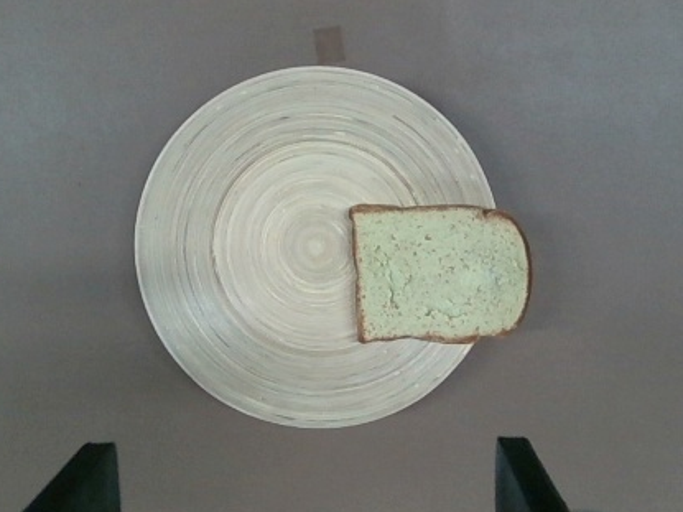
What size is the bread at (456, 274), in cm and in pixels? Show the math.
Physical size ≈ 14.0 cm
Edge pixels: (356, 274), (530, 274)
Apparent size = 530 - 356 = 174 px
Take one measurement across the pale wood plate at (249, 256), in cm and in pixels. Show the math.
Physical size ≈ 30.1 cm
Edge pixels: (280, 423), (337, 67)
Apparent size = sqrt((337 - 280)^2 + (423 - 67)^2) = 361 px
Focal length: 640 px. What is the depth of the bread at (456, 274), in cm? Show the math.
Depth = focal length * physical size / apparent size = 640 * 14.0 / 174 = 51.5 cm
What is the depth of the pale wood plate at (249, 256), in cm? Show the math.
Depth = focal length * physical size / apparent size = 640 * 30.1 / 361 = 53.4 cm
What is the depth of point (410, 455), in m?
0.57
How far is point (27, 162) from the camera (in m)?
0.56
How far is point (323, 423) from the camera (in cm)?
53.9
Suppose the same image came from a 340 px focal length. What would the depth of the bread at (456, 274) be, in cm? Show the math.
Depth = focal length * physical size / apparent size = 340 * 14.0 / 174 = 27.4 cm
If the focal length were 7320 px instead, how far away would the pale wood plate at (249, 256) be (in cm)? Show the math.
Depth = focal length * physical size / apparent size = 7320 * 30.1 / 361 = 610.3 cm
